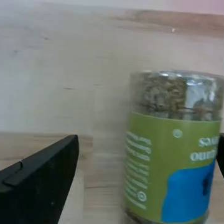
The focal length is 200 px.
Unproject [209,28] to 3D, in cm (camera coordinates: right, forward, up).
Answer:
(5.6, 11.0, 4.8)

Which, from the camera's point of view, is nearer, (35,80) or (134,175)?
(134,175)

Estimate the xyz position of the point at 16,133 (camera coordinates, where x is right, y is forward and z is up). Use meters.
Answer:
(-0.056, 0.126, -0.013)

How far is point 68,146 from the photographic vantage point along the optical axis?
9.3cm

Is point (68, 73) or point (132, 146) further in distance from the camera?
point (68, 73)

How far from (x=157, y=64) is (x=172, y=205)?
74 millimetres

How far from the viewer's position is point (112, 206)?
0.13m

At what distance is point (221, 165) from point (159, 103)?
47 mm

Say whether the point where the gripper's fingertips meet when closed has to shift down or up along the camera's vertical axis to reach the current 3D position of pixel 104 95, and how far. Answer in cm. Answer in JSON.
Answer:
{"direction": "up", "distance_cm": 2.7}

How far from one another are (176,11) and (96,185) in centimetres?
11.3

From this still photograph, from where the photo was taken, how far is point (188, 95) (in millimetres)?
80

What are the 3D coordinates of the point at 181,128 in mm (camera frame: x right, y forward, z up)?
(28, 81, -6)

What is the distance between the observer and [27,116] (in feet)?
0.41

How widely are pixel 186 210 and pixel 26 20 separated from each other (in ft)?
0.41

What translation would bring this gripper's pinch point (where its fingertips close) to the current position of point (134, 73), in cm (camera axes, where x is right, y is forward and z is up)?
(-0.8, 0.9, 4.0)

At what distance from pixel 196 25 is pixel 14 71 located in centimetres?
10.7

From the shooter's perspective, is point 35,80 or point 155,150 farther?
point 35,80

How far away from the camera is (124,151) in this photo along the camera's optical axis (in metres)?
0.12

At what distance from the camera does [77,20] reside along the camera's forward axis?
0.12m

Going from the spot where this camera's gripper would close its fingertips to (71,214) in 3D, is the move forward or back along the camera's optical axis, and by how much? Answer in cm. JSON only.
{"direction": "forward", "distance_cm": 2.4}

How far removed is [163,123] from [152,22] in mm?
63

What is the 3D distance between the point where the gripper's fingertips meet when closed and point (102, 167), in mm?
36

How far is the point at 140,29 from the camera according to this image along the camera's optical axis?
4.46 inches

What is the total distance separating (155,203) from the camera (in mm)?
86

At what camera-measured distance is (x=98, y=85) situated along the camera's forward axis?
0.12 metres
